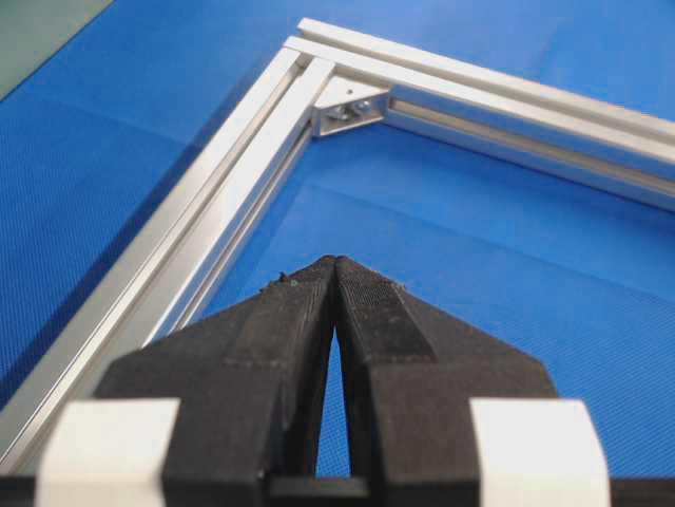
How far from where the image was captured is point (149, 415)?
67 mm

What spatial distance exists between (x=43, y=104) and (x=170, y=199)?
0.116m

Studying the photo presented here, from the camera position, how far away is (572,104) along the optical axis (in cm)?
30.8

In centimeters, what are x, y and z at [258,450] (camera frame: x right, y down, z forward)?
(-0.6, 1.9, 6.3)

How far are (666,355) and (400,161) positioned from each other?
139 mm

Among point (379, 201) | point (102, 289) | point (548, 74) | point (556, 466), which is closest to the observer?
point (556, 466)

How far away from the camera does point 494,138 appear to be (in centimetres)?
31.4

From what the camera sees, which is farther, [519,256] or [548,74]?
[548,74]

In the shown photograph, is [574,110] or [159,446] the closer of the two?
[159,446]

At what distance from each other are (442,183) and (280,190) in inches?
2.93

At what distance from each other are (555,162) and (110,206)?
199 millimetres

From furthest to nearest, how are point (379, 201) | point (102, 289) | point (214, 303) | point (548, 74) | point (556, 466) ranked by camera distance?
1. point (548, 74)
2. point (379, 201)
3. point (214, 303)
4. point (102, 289)
5. point (556, 466)

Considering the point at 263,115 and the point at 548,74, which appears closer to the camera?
the point at 263,115

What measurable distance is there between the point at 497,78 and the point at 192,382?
0.920ft

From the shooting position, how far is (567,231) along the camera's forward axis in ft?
0.958

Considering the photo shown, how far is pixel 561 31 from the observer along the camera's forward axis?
15.74 inches

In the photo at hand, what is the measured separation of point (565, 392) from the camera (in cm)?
24.1

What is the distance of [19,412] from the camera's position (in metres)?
0.197

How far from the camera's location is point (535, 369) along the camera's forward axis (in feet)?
0.241

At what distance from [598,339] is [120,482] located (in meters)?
0.232

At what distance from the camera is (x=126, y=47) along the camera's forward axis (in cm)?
36.1

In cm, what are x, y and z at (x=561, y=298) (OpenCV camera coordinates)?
(9.4, 2.0, 26.8)

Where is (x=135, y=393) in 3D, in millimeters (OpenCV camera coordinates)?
(-20, 15, 70)
